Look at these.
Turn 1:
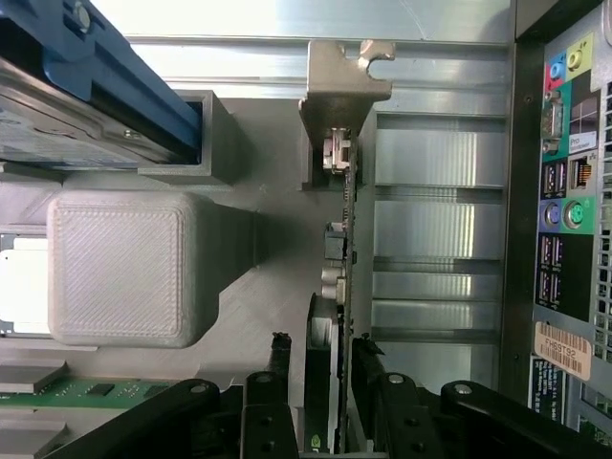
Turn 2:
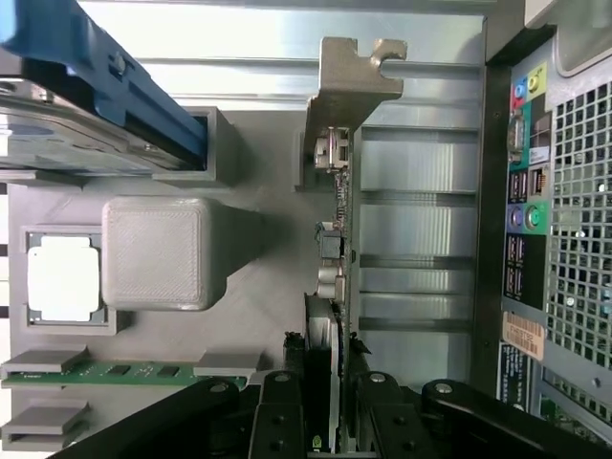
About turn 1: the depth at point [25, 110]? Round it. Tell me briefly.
Roughly 4 inches from the viewpoint.
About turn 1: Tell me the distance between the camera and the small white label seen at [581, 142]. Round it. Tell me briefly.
Looks like 6 inches.
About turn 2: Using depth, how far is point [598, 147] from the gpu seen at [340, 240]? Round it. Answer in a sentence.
That's roughly 4 inches.
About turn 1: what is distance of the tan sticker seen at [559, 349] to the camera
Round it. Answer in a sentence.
The camera is 7 inches from the tan sticker seen at [559, 349].
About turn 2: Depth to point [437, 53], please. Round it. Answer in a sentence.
The depth is 9 inches.
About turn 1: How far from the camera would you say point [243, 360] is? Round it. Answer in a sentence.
The camera is 8 inches from point [243, 360].
